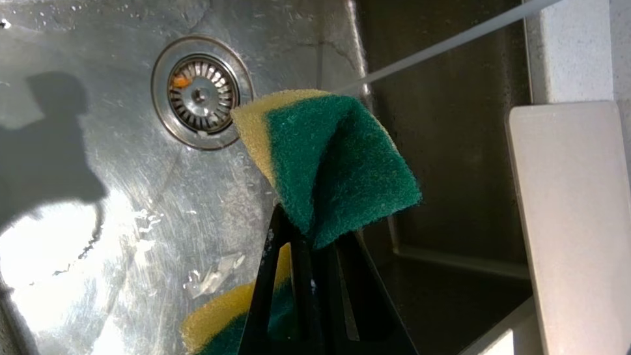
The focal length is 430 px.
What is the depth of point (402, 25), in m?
0.512
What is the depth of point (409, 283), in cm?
53.0
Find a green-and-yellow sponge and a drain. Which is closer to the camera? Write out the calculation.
Green-and-yellow sponge: pixel (319, 144), depth ≈ 11.7 cm
Drain: pixel (200, 76), depth ≈ 45.7 cm
Comparison: 11.7 < 45.7
Closer to the camera: green-and-yellow sponge
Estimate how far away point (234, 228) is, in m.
0.483
